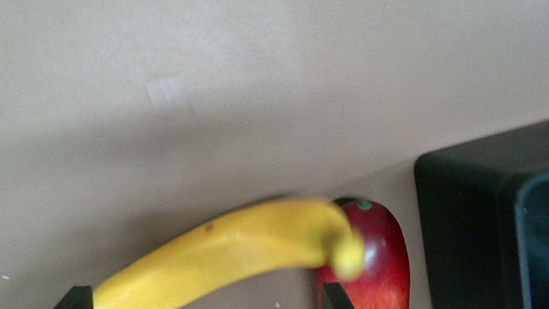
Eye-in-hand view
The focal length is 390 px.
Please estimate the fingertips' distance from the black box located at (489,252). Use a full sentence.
Right now, the black box is 170 mm from the gripper tips.
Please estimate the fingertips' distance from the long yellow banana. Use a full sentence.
Right now, the long yellow banana is 82 mm from the gripper tips.
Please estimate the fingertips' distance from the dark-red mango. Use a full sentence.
Right now, the dark-red mango is 125 mm from the gripper tips.
